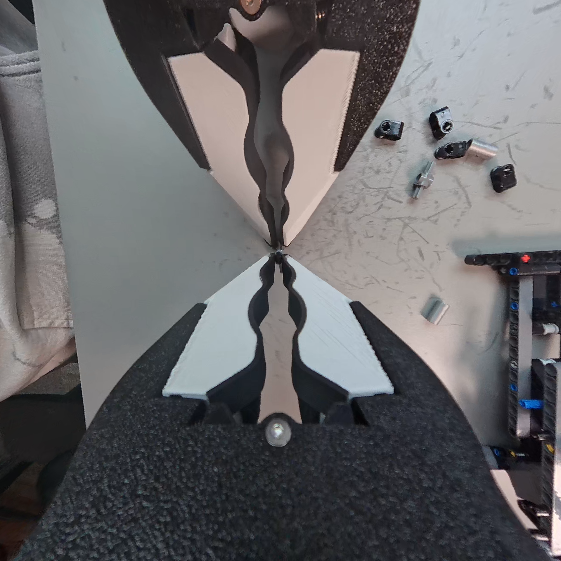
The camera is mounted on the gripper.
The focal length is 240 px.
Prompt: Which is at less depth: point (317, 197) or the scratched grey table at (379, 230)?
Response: Point (317, 197).

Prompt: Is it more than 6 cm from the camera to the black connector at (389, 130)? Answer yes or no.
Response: Yes.

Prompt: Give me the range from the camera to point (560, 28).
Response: 13.2 cm.

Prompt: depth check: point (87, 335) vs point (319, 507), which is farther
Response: Point (87, 335).

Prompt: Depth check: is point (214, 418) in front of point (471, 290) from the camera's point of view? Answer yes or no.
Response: Yes.

